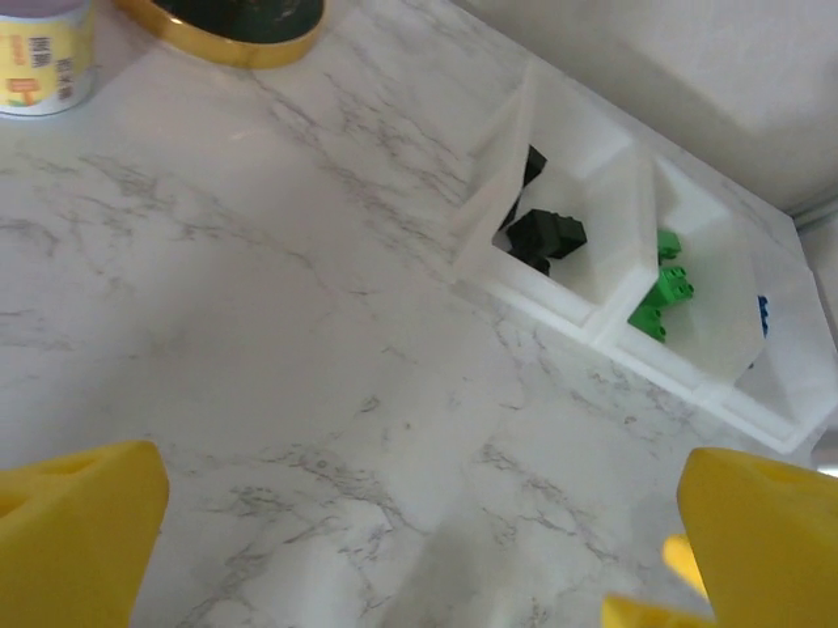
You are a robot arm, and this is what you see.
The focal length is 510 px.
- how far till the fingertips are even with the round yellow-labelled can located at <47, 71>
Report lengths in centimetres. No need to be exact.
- 20 cm
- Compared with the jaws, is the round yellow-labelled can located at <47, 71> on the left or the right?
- left
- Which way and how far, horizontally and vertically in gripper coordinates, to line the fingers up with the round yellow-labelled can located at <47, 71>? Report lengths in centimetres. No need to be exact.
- left: 18 cm, up: 5 cm
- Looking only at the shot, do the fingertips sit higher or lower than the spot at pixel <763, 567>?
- higher
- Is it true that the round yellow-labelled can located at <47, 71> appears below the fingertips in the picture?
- no
